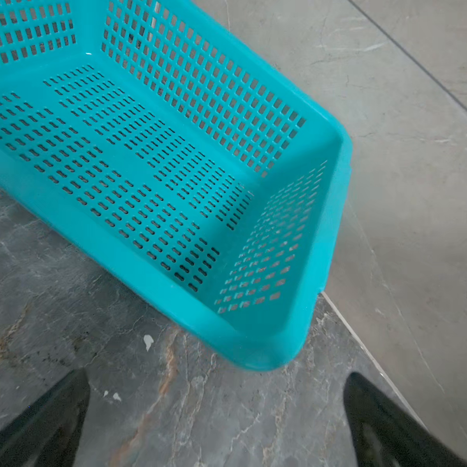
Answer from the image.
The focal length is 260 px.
Query: how should u move the fingers to reach the teal perforated basket at (102, 246) (side, height, depth)
Measure in millimetres. No need to be exact. Answer in a sentence.
Result: For the tool tip to get to the teal perforated basket at (102, 246), move it 49 mm to the left, 32 mm up and 37 mm forward.
